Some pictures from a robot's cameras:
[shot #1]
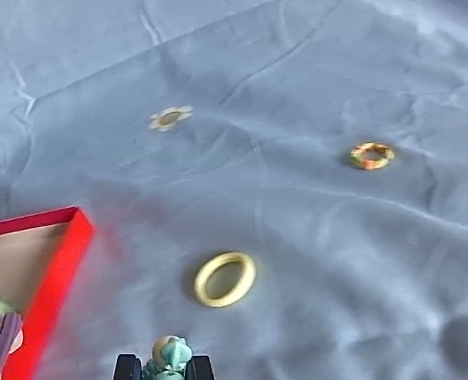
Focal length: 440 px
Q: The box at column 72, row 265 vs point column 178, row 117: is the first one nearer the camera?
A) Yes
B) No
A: A) Yes
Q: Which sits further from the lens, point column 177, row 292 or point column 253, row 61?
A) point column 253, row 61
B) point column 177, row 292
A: A) point column 253, row 61
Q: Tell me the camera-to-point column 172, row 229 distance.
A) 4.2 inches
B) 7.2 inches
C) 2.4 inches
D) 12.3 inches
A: D) 12.3 inches
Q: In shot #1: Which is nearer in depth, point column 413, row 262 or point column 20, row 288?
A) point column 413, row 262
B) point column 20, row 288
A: A) point column 413, row 262
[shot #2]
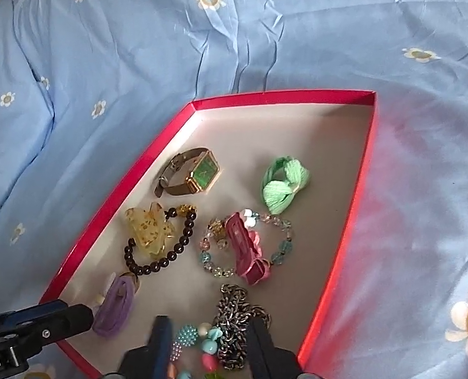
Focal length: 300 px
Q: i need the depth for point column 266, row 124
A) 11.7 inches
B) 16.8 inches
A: A) 11.7 inches
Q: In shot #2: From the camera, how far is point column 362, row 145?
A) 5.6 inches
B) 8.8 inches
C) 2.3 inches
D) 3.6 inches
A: B) 8.8 inches
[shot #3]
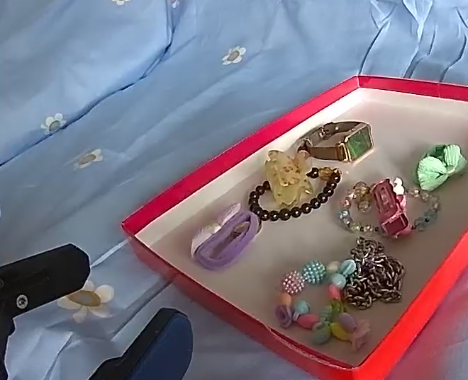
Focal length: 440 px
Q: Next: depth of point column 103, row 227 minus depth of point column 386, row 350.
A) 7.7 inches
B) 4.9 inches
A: A) 7.7 inches
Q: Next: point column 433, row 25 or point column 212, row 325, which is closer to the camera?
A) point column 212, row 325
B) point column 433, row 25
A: A) point column 212, row 325
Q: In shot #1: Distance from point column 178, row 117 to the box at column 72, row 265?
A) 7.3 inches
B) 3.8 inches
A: A) 7.3 inches
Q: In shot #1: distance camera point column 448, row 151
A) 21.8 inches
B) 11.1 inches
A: B) 11.1 inches
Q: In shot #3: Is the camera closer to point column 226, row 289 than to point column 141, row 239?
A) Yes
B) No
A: A) Yes
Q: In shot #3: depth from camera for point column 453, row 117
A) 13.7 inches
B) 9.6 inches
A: A) 13.7 inches
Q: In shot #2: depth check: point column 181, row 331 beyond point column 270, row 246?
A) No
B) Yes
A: A) No
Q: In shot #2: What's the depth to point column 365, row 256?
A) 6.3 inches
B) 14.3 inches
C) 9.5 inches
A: A) 6.3 inches
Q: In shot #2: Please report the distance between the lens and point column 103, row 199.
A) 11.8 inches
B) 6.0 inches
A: A) 11.8 inches
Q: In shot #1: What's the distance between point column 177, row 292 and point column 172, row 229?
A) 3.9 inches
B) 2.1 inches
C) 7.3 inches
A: B) 2.1 inches
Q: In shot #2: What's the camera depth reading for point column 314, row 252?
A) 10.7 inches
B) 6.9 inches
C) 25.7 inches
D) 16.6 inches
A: B) 6.9 inches
